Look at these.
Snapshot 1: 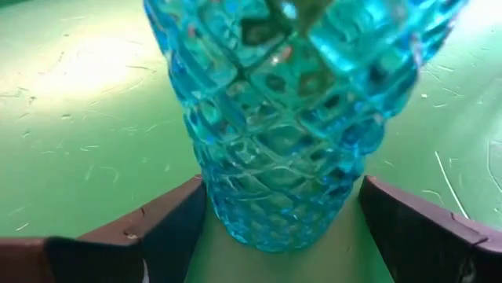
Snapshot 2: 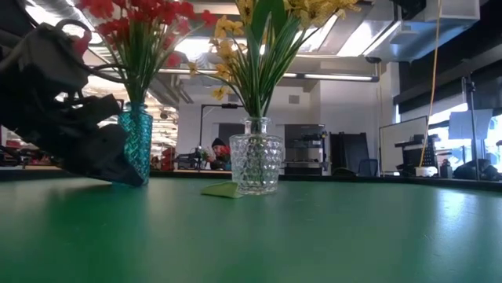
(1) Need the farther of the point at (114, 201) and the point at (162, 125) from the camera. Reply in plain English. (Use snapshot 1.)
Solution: The point at (162, 125) is farther.
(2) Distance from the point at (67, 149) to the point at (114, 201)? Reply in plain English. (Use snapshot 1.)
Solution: My estimate is 43 mm.
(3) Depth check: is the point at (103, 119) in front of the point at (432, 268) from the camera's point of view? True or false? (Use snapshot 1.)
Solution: False
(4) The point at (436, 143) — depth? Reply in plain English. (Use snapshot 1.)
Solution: The depth is 126 mm.
